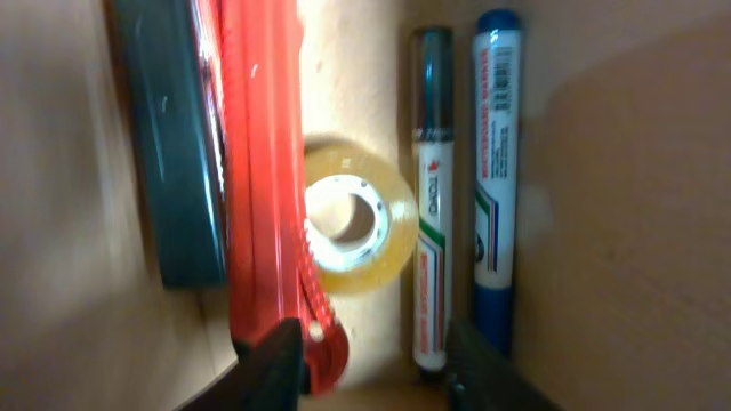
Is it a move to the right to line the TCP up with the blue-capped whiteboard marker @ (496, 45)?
Yes.
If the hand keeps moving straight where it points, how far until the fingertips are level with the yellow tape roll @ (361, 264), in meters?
0.047 meters along the approach axis.
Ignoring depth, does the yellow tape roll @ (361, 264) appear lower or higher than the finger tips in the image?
The yellow tape roll @ (361, 264) is higher in the image.
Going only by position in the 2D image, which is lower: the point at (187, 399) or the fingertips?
In the 2D image, the point at (187, 399) appears lower than the fingertips.
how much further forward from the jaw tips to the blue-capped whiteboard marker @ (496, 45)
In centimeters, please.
7.0 centimeters in the pointing direction.
